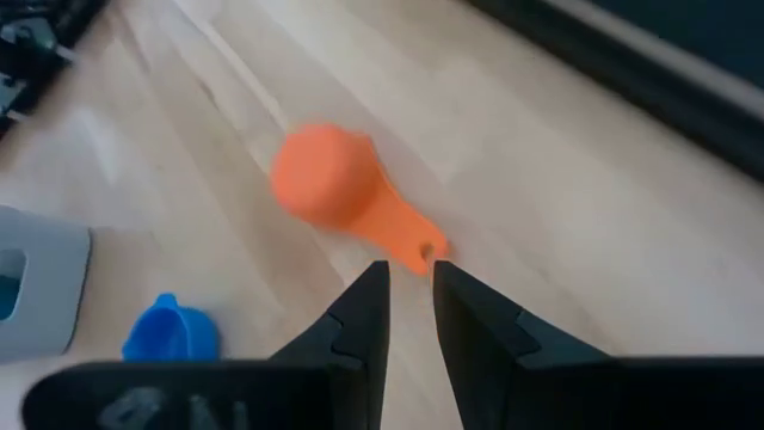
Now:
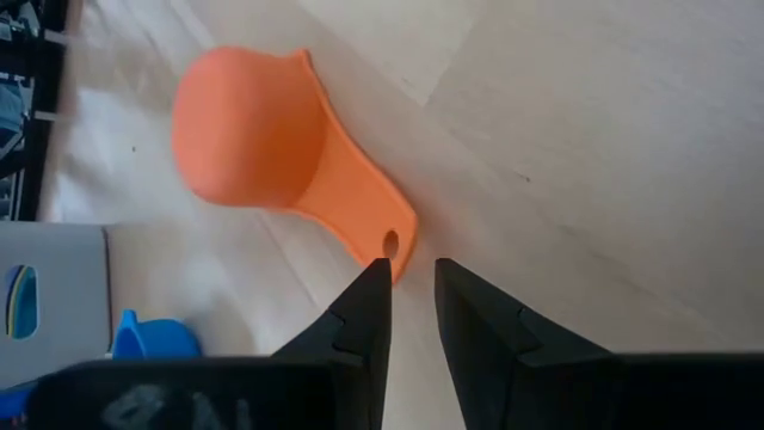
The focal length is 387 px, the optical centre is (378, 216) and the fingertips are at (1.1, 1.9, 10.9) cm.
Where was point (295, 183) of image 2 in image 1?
[351, 213]
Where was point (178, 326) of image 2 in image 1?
[202, 316]
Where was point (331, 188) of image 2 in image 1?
[382, 219]
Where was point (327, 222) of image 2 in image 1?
[377, 240]
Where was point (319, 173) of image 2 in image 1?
[370, 209]
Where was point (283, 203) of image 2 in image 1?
[341, 225]
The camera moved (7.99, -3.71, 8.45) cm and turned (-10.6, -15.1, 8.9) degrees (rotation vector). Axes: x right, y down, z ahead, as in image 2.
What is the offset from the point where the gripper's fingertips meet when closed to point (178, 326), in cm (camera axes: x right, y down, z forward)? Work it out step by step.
Match in image 1: (202, 316)
Lens distortion: small
Corrected for the turn = (202, 316) rotated by (10.6, 15.1, -8.9) degrees = (328, 253)
Parallax in x = 328 - 178 = 150 px
Pixels from centre = 328 - 378 = -50 px
Depth = (focal length × move right - pixels from centre × move ahead) / parallax = (387 × 7.99 - (-50) × 8.45) / 150 = (3092.13 - (-422.5)) / 150 = 3514.63 / 150 = 23.4 cm
Right of the camera = (x - centre x) × depth / focal length = (178 - 378) × 23.4 / 387 = -12.1 cm
Down from the camera = (y - centre y) × depth / focal length = (326 - 216) × 23.4 / 387 = 6.7 cm
Offset = (right, down, depth) - fingertips = (-12.1, 6.7, 23.4) - (1.1, 1.9, 10.9) = (-13.2, 4.8, 12.5) cm
Would the fingertips close on that exact spot? no
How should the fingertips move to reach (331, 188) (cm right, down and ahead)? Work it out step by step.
Match in image 1: (382, 219)
Lens distortion: small
Corrected for the turn = (382, 219) rotated by (10.6, 15.1, -8.9) degrees = (482, 136)
Parallax in x = 482 - 331 = 151 px
Pixels from centre = 482 - 378 = 104 px
Depth = (focal length × move right - pixels from centre × move ahead) / parallax = (387 × 7.99 - 104 × 8.45) / 151 = (3092.13 - 878.8) / 151 = 2213.33 / 151 = 14.7 cm
Right of the camera = (x - centre x) × depth / focal length = (331 - 378) × 14.7 / 387 = -1.8 cm
Down from the camera = (y - centre y) × depth / focal length = (188 - 216) × 14.7 / 387 = -1.1 cm
Offset = (right, down, depth) - fingertips = (-1.8, -1.1, 14.7) - (1.1, 1.9, 10.9) = (-2.9, -3.0, 3.8) cm
Would the fingertips close on that exact spot? no
